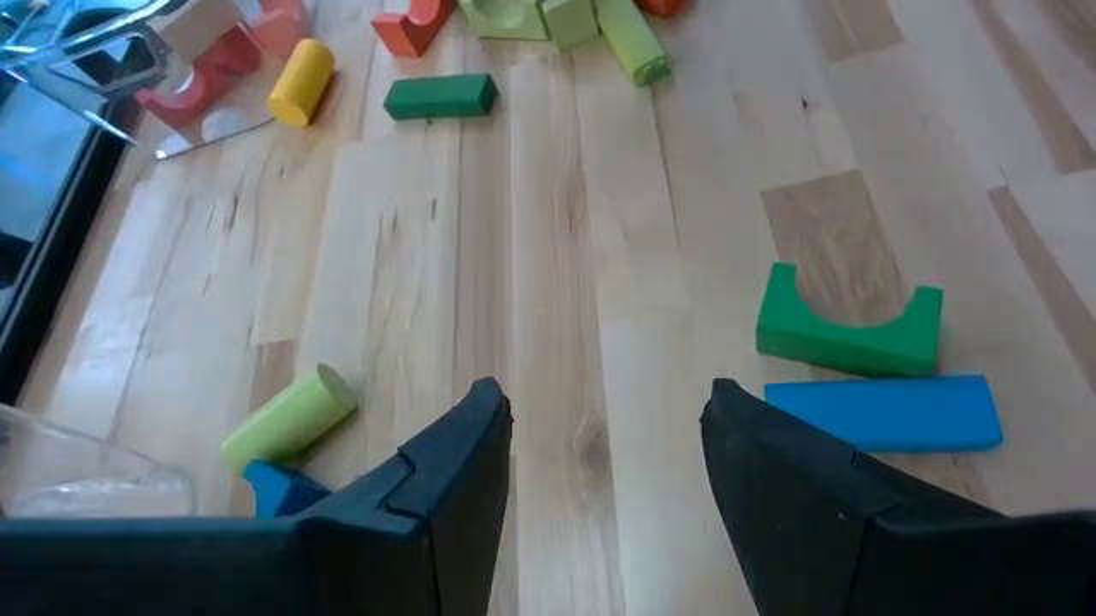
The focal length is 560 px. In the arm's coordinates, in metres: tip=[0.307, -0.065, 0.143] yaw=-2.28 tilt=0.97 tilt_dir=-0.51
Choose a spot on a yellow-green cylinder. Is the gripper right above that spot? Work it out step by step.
Yellow-green cylinder: pixel (288, 414)
Spot straight below the gripper: (677, 544)
Gap right in the image ≈ -0.175 m
Gap up in the image ≈ 0.062 m
Image right, in the arm's axes = (cos(yaw), sin(yaw)) = (cos(-2.28), sin(-2.28)) = (-0.651, -0.759)
Image up, in the arm's axes = (-sin(yaw), cos(yaw)) = (0.759, -0.651)
Move = gap right × image right + gap up × image up = -0.175 × (-0.651, -0.759) + 0.062 × (0.759, -0.651) = (0.161, 0.092) m
Target = tip + move = (0.307, -0.065) + (0.161, 0.092) = (0.468, 0.027) m
Length of the move = √(0.161² + 0.092²) = 0.185 m
Lined up (within 0.02 m)? 0.185 ≥ 0.02, so no
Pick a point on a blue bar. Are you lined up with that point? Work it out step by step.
Blue bar: pixel (887, 413)
Spot straight below the gripper: (677, 544)
Gap right in the image ≈ 0.083 m
Gap up in the image ≈ 0.036 m
Image right, in the arm's axes = (cos(yaw), sin(yaw)) = (cos(-2.28), sin(-2.28)) = (-0.651, -0.759)
Image up, in the arm's axes = (-sin(yaw), cos(yaw)) = (0.759, -0.651)
Move = gap right × image right + gap up × image up = 0.083 × (-0.651, -0.759) + 0.036 × (0.759, -0.651) = (-0.027, -0.086) m
Target = tip + move = (0.307, -0.065) + (-0.027, -0.086) = (0.280, -0.151) m
Length of the move = √((-0.027)² + (-0.086)²) = 0.090 m
Lined up (within 0.02 m)? 0.090 ≥ 0.02, so no
